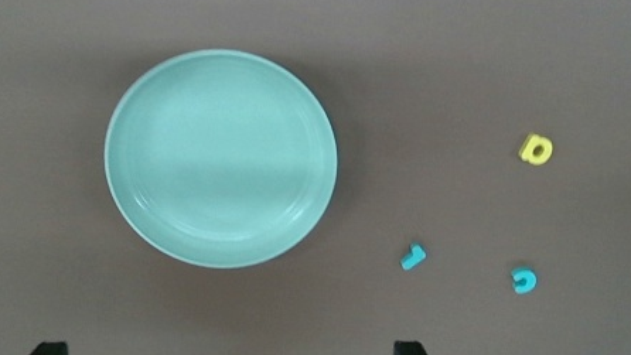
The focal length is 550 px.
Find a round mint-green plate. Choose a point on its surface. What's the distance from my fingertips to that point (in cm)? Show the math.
Where the fingertips would meet: pixel (233, 353), depth ~ 16.4 cm
Round mint-green plate: pixel (224, 160), depth ~ 49.1 cm
Ahead = object depth - fingertip depth = 49.1 - 16.4 = 32.7 cm
Right of the fingertips ~ -2.8 cm
Down from the fingertips ~ -4.9 cm
Distance = sqrt(ahead**2 + right**2 + down**2) = sqrt(32.7**2 + (-2.8)**2 + (-4.9)**2) = 33.2 cm
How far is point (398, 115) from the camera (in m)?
0.483
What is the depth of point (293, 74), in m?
0.470
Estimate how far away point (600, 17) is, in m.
0.457
